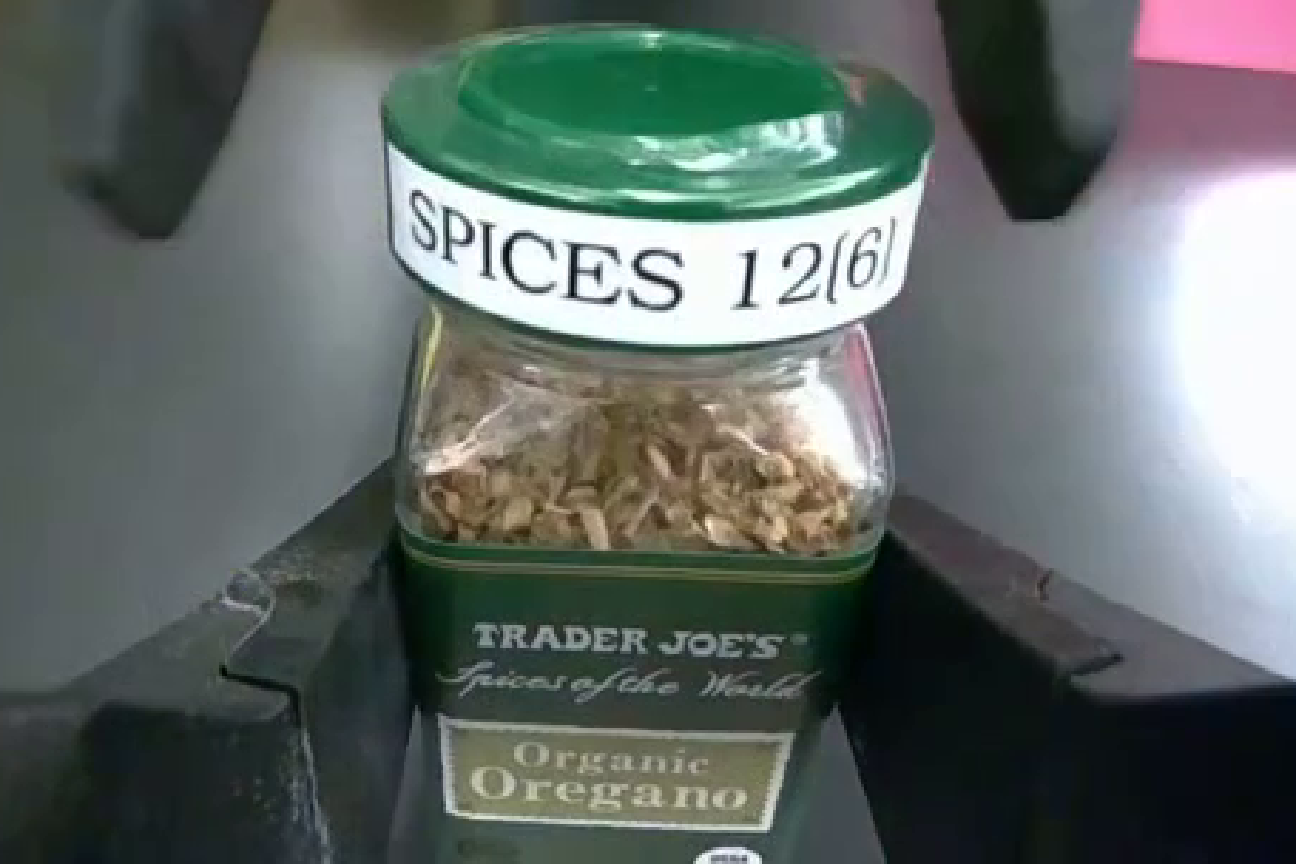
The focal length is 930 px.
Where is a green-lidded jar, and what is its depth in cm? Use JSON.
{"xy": [652, 180], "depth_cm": 5.9}
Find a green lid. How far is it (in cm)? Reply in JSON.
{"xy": [601, 120], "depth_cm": 6.5}
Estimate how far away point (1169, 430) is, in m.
0.29
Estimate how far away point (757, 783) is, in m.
0.08
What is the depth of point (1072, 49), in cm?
6.6
